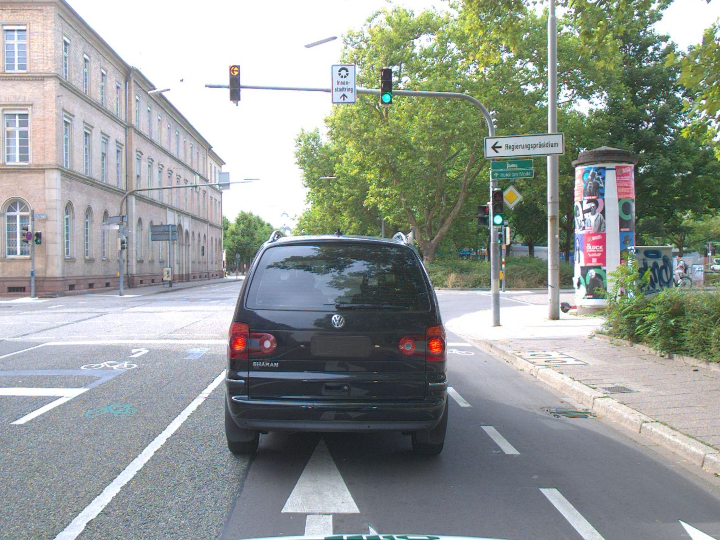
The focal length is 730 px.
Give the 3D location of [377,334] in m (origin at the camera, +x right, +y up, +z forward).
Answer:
(0.12, -0.44, 5.18)

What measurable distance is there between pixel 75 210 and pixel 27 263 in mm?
3975

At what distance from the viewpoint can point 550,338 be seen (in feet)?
45.3

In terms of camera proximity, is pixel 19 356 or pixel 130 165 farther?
pixel 130 165

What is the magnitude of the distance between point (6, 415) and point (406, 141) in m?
40.6

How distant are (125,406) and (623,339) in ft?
28.3

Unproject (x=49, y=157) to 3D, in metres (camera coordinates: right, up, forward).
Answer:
(-14.83, 5.11, 34.39)

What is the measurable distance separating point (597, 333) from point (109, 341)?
9405 millimetres

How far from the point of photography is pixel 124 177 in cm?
4632

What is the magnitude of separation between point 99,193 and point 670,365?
36699 millimetres

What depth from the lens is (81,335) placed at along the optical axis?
15.9 meters

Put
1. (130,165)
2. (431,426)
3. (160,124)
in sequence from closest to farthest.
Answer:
(431,426) → (130,165) → (160,124)

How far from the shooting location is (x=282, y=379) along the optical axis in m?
5.11

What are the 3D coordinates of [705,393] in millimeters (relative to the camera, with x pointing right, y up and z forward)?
(3812, -1295, 8121)

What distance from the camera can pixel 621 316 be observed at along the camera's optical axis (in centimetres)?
1274

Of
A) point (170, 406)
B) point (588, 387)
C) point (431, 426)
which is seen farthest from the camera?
point (588, 387)

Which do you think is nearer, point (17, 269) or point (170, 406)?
point (170, 406)

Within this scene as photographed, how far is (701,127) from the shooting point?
13354mm

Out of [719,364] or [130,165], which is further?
[130,165]

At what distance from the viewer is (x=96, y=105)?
1586 inches

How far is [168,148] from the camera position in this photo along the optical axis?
191ft

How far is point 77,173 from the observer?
3732cm

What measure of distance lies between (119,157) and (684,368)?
4199cm
